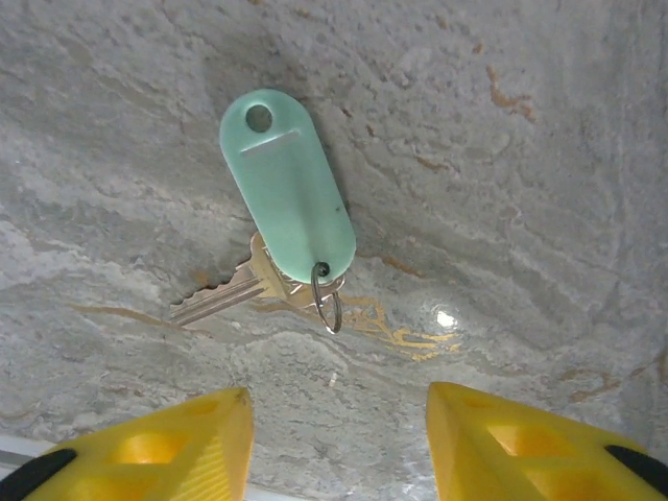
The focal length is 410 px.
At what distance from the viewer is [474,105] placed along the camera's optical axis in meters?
0.091

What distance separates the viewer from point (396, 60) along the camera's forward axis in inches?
3.45

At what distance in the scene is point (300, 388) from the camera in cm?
12.9

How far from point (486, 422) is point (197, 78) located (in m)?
0.092

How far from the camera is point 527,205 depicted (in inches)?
3.93

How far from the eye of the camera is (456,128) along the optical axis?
0.305 ft

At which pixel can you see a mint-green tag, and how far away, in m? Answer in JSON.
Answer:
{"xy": [286, 198], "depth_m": 0.099}

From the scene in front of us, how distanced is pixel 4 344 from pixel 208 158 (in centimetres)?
9.4

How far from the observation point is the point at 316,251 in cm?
10.4

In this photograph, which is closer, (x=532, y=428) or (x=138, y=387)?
(x=532, y=428)

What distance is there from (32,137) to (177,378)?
7.8 centimetres

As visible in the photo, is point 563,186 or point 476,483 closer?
point 476,483

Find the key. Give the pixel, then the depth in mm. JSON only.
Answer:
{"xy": [224, 294], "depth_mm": 115}

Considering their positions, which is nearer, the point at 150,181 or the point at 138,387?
the point at 150,181

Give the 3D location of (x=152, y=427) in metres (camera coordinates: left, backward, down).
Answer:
(0.033, -0.072, 0.032)

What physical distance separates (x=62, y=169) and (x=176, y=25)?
4.7 cm

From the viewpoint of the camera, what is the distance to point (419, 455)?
13.9 centimetres

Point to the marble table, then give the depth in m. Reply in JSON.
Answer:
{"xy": [501, 157], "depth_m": 0.095}

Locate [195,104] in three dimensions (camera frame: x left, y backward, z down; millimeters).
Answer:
(32, -93, -34)

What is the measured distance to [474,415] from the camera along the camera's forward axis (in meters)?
0.074
